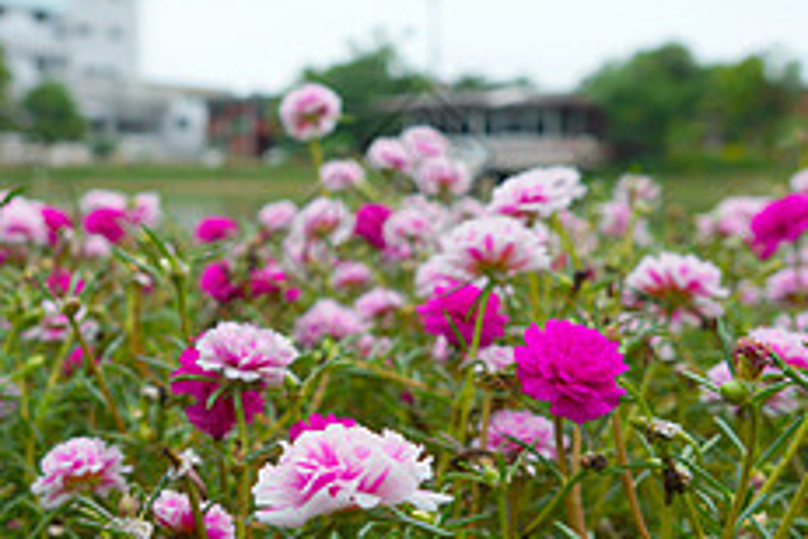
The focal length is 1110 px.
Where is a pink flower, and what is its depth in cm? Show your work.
Position in the image: (344, 477)
Endpoints: (257, 488), (428, 467)
Size in pixels = √((428 − 257)² + (488 − 467)²) = 172 px
Real size ≈ 4.5 cm
Distance from the camera = focal length × real size ÷ size in pixels = 1110 × 4.5 ÷ 172 = 29.0 cm
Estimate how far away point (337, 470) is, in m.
0.29
